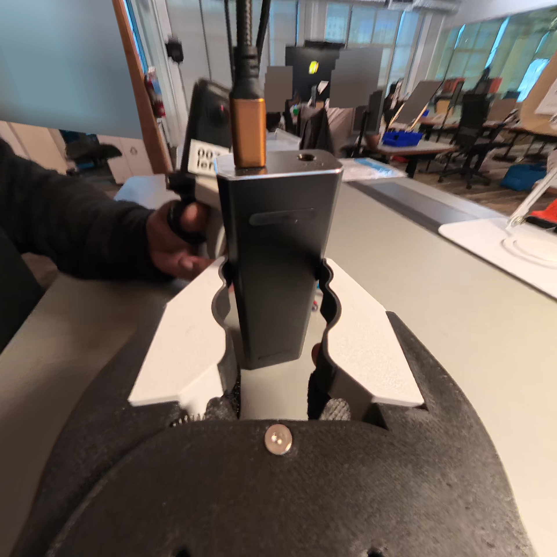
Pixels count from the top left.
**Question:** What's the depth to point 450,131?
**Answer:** 149.5 inches

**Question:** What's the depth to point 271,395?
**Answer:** 7.3 inches

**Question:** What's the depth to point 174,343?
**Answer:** 3.0 inches

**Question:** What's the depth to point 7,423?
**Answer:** 6.7 inches

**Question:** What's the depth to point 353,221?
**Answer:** 17.3 inches

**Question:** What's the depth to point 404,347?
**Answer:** 3.1 inches

